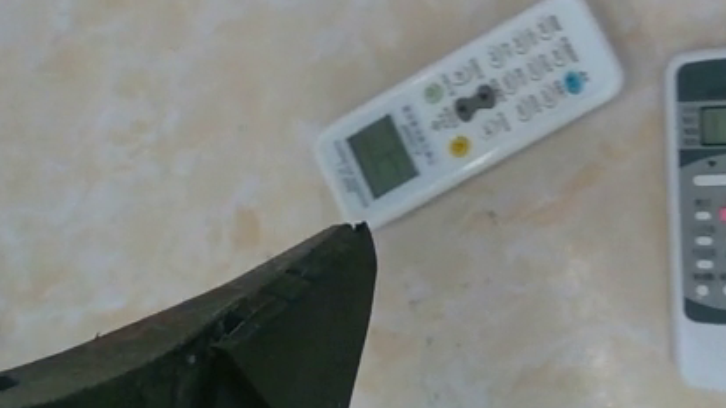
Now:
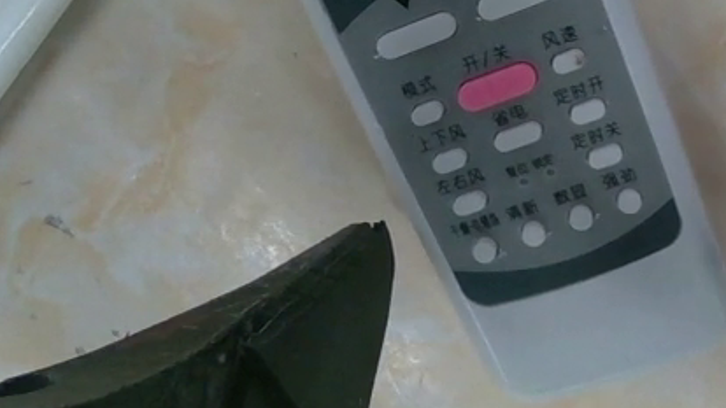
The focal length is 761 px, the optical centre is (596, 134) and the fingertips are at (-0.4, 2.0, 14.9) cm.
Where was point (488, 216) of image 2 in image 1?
[710, 274]
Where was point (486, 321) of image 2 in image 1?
[688, 329]
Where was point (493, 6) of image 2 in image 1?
out of view
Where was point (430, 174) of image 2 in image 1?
[692, 244]
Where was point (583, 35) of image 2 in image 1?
out of view
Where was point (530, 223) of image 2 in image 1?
out of view
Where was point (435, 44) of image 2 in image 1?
[718, 186]
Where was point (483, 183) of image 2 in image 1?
[714, 257]
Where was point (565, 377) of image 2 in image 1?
[714, 378]
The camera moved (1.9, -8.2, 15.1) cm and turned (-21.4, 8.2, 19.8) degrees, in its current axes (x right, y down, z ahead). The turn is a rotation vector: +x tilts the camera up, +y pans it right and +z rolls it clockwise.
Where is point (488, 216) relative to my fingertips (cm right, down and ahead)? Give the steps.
In image 1: (710, 274)
Lens distortion: small
Without the rotation = (710, 274) rotated by (21.4, -8.2, -19.8) degrees = (593, -37)
Shift in y = -37 - 216 = -253 px
Pixels from centre = -37 - 134 = -171 px
Depth = (focal length * move down - pixels from centre * move ahead) / shift = (761 * (-8.2) - (-171) * 15.1) / (-253) = (-6240.2 - (-2582.1)) / (-253) = -3658.1 / (-253) = 14.5 cm
Right of the camera = (x - centre x) * depth / focal length = (488 - 596) * 14.5 / 761 = -2.1 cm
Down from the camera = (y - centre y) * depth / focal length = (216 - 134) * 14.5 / 761 = 1.6 cm
Offset = (right, down, depth) - fingertips = (-2.1, 1.6, 14.5) - (-0.4, 2.0, 14.9) = (-1.7, -0.4, -0.4) cm
Is that point where the fingertips would close? yes
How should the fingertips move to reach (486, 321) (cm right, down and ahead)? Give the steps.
In image 1: (688, 329)
Lens distortion: small
Without the rotation = (688, 329) rotated by (21.4, -8.2, -19.8) degrees = (589, 22)
Shift in y = 22 - 321 = -299 px
Pixels from centre = 22 - 134 = -112 px
Depth = (focal length * move down - pixels from centre * move ahead) / shift = (761 * (-8.2) - (-112) * 15.1) / (-299) = (-6240.2 - (-1691.2)) / (-299) = -4549 / (-299) = 15.2 cm
Right of the camera = (x - centre x) * depth / focal length = (486 - 596) * 15.2 / 761 = -2.2 cm
Down from the camera = (y - centre y) * depth / focal length = (321 - 134) * 15.2 / 761 = 3.7 cm
Offset = (right, down, depth) - fingertips = (-2.2, 3.7, 15.2) - (-0.4, 2.0, 14.9) = (-1.8, 1.7, 0.3) cm
Is that point where the fingertips would close? maybe
